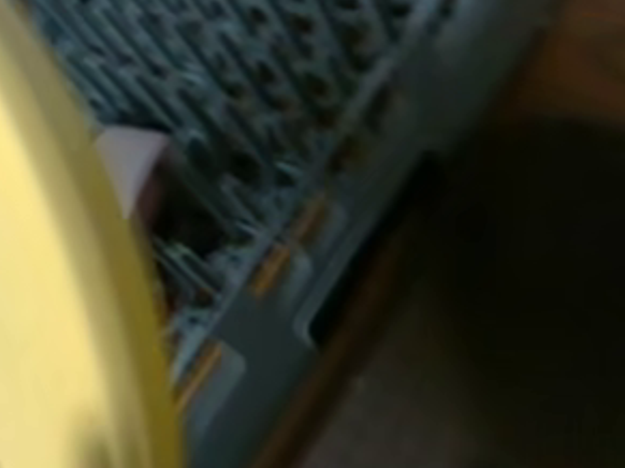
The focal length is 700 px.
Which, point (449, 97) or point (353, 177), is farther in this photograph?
point (449, 97)

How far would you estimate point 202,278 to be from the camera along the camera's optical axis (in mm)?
493

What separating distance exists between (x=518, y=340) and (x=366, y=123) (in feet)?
0.49

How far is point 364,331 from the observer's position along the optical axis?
439mm

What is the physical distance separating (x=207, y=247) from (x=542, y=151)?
0.762ft

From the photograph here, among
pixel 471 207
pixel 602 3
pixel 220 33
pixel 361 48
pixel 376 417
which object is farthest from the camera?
pixel 220 33

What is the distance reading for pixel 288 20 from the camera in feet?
1.98

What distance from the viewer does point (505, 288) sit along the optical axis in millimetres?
420

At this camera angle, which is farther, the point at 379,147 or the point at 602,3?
the point at 602,3

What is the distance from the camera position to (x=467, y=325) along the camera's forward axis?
1.370ft

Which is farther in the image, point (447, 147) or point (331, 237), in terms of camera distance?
point (447, 147)

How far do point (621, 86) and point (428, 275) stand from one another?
0.548 ft

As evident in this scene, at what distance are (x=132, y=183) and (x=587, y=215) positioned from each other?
0.27m

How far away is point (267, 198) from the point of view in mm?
509

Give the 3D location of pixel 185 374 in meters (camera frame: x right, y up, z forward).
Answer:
(-0.070, -0.077, 0.375)

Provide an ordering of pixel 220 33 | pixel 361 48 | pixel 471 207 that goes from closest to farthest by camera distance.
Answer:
pixel 471 207 < pixel 361 48 < pixel 220 33

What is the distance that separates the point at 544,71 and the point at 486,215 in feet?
0.38

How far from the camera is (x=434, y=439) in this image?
1.281 feet

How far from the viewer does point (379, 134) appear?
42.8 cm

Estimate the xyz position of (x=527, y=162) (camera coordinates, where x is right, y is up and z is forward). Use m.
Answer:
(0.131, 0.044, 0.458)

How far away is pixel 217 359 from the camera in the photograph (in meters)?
0.39

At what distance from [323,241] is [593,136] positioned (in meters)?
0.18

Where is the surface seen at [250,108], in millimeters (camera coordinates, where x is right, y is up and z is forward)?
(-52, 102, 570)
